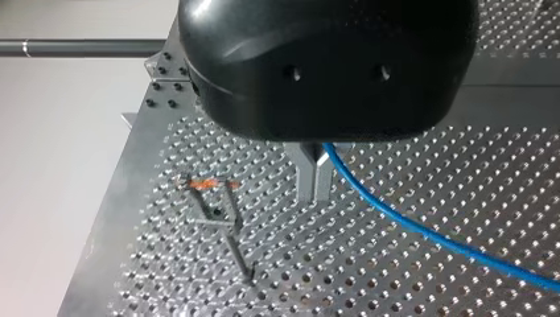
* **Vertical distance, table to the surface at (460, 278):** 0.0 cm
